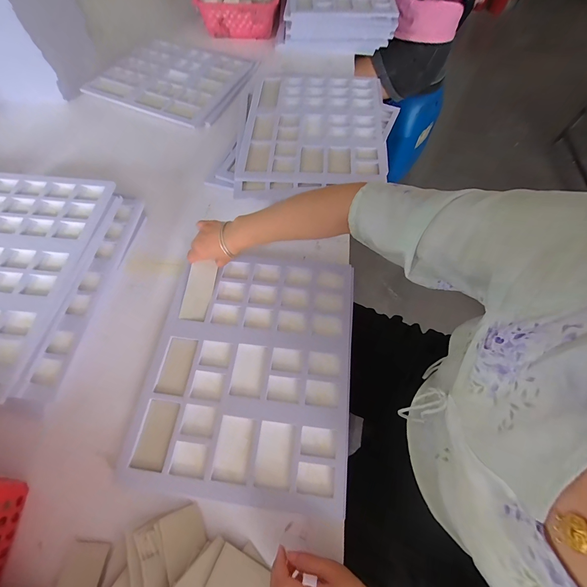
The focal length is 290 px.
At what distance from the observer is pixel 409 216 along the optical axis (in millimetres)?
303

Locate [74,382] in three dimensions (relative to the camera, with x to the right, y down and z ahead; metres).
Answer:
(-0.370, 0.150, 0.484)

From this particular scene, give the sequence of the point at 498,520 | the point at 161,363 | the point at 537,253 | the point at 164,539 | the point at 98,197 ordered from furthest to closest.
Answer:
the point at 98,197, the point at 161,363, the point at 164,539, the point at 498,520, the point at 537,253

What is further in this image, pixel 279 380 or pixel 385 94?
pixel 385 94

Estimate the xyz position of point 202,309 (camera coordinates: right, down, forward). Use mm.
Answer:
(-181, 32, 570)

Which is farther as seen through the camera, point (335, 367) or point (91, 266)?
point (91, 266)

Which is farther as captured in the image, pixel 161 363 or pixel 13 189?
pixel 13 189

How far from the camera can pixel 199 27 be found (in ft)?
3.338

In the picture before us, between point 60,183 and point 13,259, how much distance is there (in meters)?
0.196

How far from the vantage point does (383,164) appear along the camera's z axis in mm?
681

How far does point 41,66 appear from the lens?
0.813 metres

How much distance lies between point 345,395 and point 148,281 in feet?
1.513

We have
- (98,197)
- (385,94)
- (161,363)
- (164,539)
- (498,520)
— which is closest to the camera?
(498,520)

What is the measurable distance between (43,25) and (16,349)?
107.0 centimetres

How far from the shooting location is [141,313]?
0.579 m

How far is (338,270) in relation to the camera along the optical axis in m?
0.601

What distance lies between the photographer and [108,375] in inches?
20.07

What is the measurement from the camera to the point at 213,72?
3.054 ft

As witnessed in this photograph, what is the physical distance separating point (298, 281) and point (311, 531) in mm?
408

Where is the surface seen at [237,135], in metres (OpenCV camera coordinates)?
(-0.143, -0.406, 0.738)

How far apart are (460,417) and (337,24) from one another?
1125 mm

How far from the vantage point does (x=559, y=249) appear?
197 millimetres

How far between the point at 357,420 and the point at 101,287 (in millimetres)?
593
